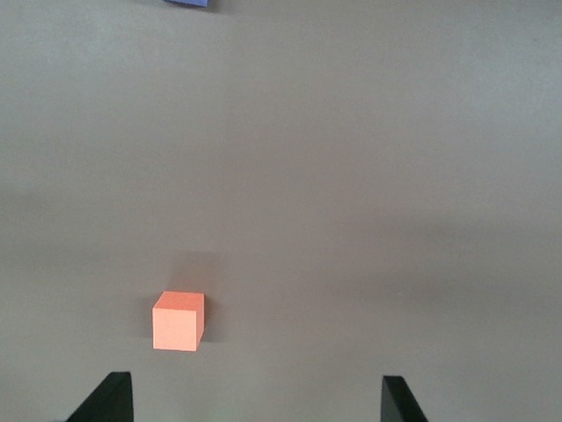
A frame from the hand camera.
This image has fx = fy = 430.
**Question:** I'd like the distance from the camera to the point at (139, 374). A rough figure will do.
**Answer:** ~67 centimetres

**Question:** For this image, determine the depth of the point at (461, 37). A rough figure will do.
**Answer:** ~55 centimetres

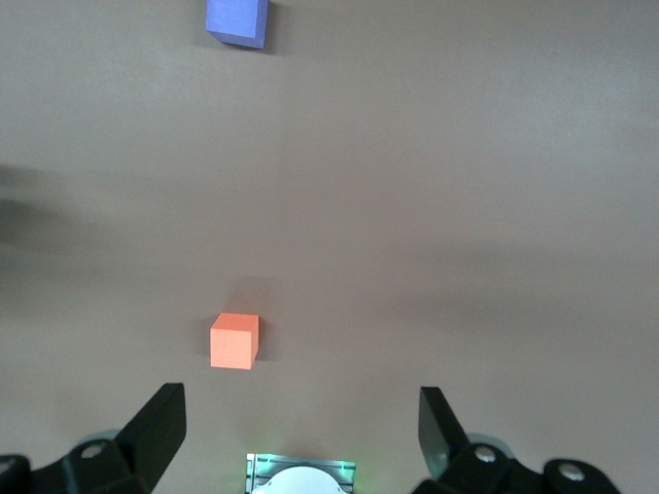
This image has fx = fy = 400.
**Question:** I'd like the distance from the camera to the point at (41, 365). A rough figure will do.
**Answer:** ~66 centimetres

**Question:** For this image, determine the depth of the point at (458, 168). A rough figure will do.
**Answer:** ~58 centimetres

